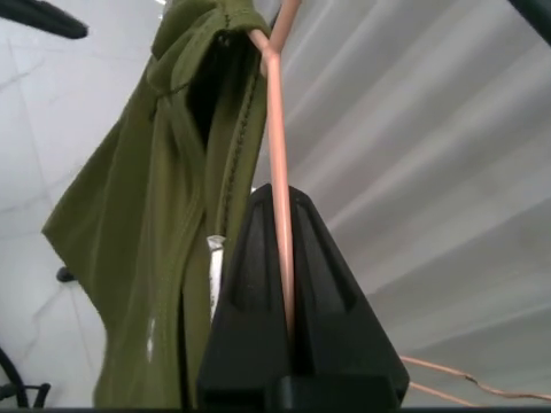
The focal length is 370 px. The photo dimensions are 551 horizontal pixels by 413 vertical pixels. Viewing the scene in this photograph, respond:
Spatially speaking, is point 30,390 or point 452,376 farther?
point 452,376

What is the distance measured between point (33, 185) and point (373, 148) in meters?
1.09

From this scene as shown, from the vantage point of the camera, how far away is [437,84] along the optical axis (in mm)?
1015

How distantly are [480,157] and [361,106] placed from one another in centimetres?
39.7

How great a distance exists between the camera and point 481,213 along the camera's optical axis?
0.97m

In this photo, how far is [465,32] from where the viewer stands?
947 millimetres

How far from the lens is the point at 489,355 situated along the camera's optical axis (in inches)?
39.10

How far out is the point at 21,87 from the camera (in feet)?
4.18

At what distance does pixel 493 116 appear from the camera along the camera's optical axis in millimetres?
923

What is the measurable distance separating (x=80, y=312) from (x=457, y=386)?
1072 millimetres

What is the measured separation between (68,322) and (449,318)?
105.9 cm

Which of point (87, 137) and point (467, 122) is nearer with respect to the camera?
point (467, 122)

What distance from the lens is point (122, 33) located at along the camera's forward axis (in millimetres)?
1704

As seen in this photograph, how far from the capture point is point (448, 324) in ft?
3.52

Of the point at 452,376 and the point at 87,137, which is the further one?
the point at 87,137

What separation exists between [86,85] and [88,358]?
3.478ft

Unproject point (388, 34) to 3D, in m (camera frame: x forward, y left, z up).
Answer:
(1.094, -0.324, 0.497)

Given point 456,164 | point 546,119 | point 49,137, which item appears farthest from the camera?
point 49,137

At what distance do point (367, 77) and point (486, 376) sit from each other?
903 mm

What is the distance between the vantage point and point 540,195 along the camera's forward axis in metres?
0.87

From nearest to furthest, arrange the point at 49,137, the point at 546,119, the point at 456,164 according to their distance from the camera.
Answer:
the point at 546,119 < the point at 456,164 < the point at 49,137

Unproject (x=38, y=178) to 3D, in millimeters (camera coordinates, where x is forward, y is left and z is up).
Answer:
(1140, 773, 92)

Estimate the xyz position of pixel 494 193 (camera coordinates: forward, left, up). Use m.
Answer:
(0.947, -0.533, 0.032)
